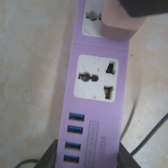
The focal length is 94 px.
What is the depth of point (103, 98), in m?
0.068
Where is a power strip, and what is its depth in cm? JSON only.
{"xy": [96, 107], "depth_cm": 6.9}
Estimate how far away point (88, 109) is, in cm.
6.9
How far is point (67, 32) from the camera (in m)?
0.107
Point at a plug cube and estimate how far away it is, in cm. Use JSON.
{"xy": [117, 27], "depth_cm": 5.8}
